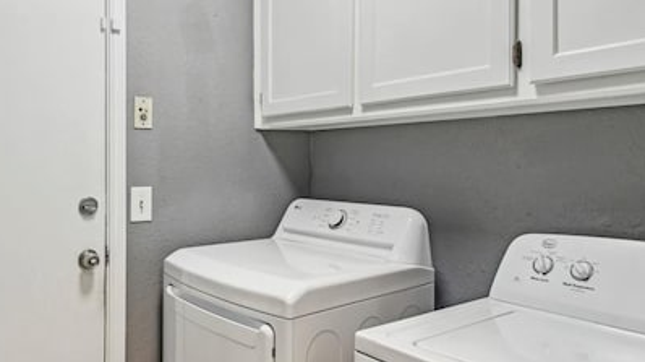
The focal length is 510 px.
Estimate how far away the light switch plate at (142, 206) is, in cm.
184.0
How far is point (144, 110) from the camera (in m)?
1.838
